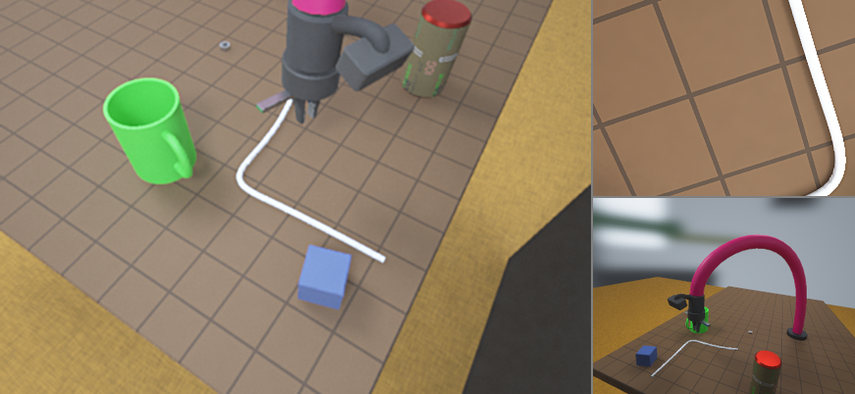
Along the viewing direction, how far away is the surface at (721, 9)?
19.8 cm.
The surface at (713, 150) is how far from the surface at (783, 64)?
6.7 cm.
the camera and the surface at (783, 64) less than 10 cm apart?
No.
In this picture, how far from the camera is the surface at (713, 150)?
22.0 cm.
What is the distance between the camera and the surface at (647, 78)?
20.7 cm.
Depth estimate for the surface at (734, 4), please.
19.8 cm.
